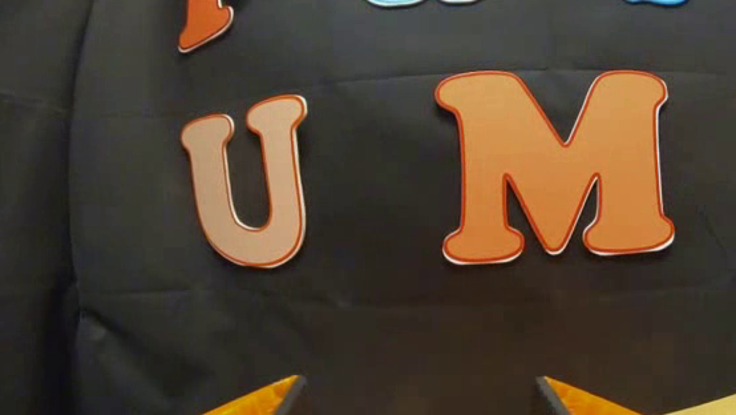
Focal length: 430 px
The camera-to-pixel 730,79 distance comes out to 47.3cm.
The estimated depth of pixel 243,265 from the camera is 67.3cm.
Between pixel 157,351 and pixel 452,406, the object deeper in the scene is pixel 157,351.
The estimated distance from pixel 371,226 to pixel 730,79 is 65.4cm.
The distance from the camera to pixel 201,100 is 69.0cm.
